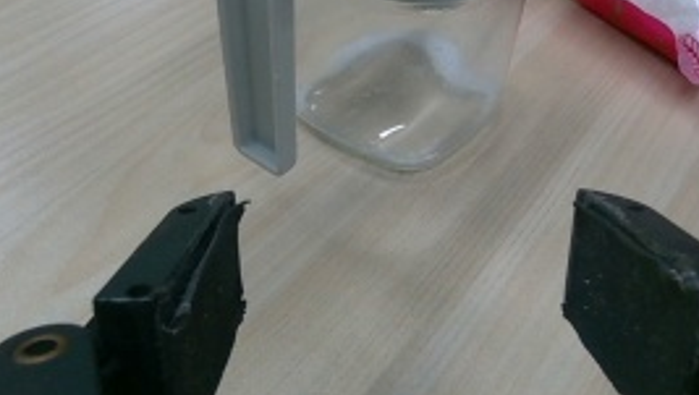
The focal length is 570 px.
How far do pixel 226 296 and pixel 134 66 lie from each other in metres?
0.19

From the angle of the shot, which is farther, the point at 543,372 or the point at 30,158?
the point at 30,158

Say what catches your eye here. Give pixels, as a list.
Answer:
- jar (409, 71)

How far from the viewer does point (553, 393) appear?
5.79 inches

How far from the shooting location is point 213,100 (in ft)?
0.75

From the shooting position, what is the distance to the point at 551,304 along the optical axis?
16.5 centimetres

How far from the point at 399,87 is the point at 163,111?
0.310 feet

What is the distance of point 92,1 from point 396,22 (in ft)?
0.61

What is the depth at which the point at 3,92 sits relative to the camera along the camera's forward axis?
0.755 feet

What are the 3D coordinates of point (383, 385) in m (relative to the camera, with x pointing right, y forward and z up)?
(0.009, 0.148, -0.049)

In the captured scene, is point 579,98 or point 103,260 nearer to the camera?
point 103,260

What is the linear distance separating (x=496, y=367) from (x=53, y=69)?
0.21 metres

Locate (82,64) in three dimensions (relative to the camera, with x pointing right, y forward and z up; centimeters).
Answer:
(-11.5, 24.4, 5.8)

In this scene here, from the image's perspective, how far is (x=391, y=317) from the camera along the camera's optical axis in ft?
0.53

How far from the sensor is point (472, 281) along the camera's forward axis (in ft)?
0.56

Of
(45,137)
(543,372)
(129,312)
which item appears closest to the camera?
(129,312)

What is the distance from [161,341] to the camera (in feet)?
0.22

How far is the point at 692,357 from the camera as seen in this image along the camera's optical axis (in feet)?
0.22
